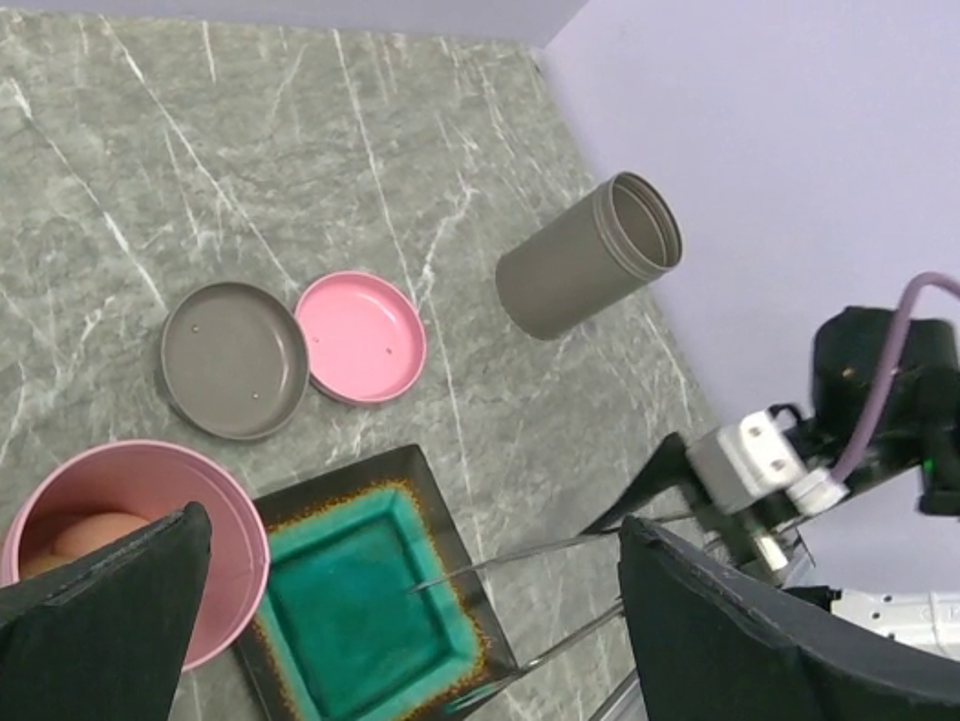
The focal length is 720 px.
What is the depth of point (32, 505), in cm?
28.7
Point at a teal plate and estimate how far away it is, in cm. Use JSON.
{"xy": [355, 663], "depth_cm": 50.7}
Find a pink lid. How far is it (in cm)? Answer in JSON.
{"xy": [362, 328], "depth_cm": 60.8}
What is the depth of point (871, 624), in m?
0.62
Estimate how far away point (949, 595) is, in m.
0.59
